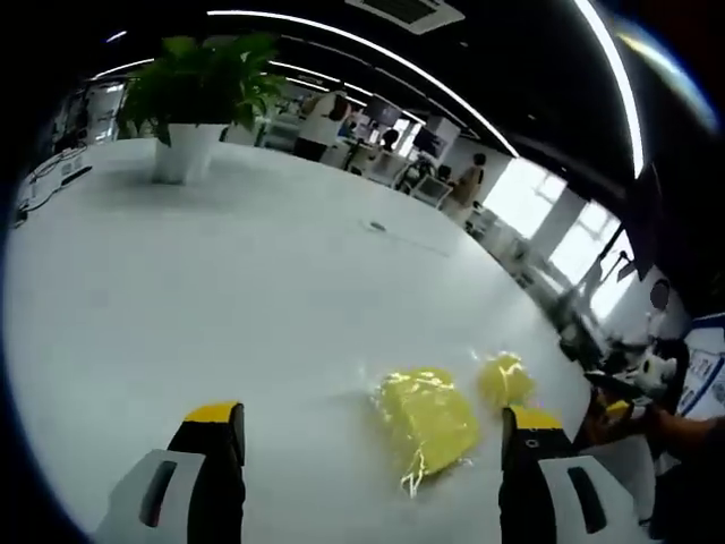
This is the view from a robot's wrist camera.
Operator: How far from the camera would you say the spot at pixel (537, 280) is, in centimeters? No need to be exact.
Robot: 191
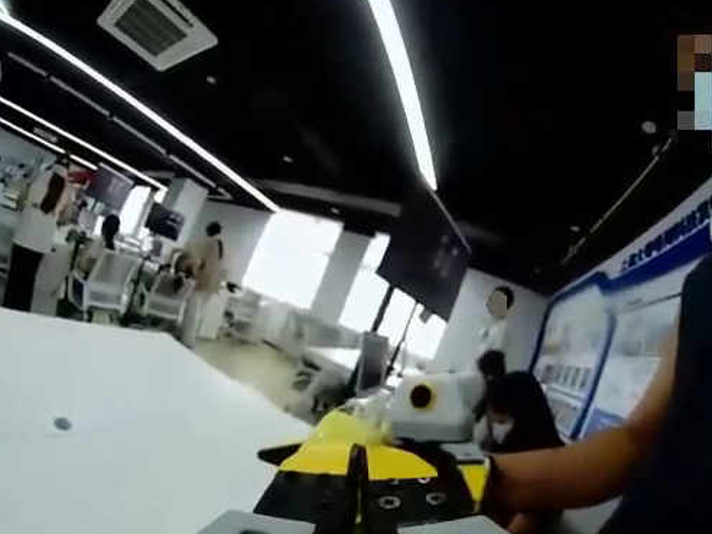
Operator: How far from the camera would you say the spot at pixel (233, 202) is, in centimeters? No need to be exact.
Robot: 628
